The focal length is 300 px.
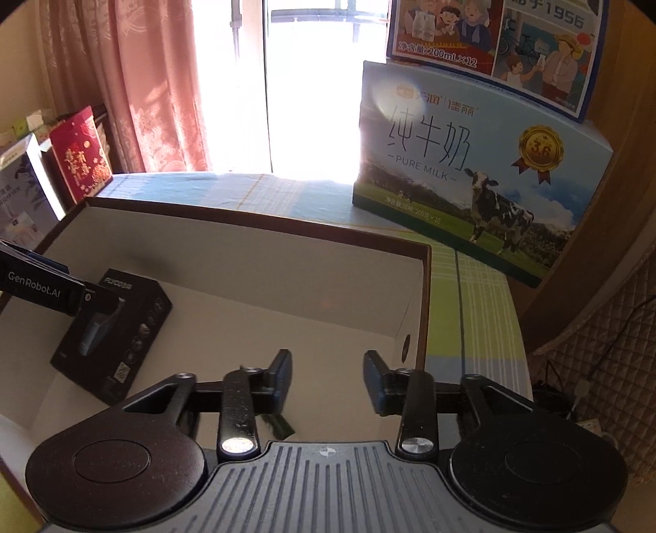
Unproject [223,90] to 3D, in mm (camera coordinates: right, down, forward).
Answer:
(-519, -960, 1256)

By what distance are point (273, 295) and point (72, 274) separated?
23.2 cm

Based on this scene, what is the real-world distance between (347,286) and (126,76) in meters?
1.550

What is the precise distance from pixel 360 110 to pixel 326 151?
1378 millimetres

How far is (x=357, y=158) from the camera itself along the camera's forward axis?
1.185ft

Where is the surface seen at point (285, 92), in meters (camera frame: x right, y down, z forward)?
(-0.204, -0.967, 1.339)

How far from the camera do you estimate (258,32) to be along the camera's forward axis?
1.054 m

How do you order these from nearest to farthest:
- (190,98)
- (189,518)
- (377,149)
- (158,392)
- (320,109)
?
(189,518), (158,392), (377,149), (190,98), (320,109)

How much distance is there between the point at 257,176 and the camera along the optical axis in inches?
18.63

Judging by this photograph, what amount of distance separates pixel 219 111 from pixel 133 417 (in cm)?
160.3

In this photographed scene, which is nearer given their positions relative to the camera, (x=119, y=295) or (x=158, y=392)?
(x=158, y=392)

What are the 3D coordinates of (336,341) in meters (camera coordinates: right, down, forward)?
(0.010, 0.057, 0.274)

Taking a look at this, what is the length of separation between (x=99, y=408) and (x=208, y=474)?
0.269m

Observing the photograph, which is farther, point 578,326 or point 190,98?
point 190,98

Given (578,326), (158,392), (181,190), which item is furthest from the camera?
(578,326)

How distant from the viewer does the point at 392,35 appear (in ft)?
0.824

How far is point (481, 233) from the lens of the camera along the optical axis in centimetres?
32.4

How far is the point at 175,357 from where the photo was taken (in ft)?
0.844

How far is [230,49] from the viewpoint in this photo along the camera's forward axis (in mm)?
1107

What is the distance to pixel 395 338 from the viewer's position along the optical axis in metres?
0.273

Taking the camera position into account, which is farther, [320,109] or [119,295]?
[320,109]

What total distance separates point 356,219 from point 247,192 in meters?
0.175

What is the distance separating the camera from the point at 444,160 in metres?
0.295
